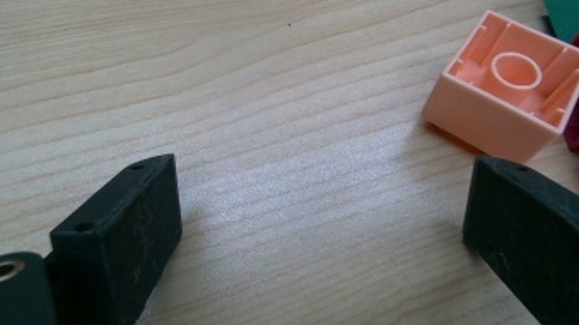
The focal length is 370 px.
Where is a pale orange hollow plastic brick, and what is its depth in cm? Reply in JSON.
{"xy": [501, 100], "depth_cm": 9.3}
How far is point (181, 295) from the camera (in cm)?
9.5
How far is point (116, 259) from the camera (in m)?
0.063
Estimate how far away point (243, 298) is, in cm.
9.4
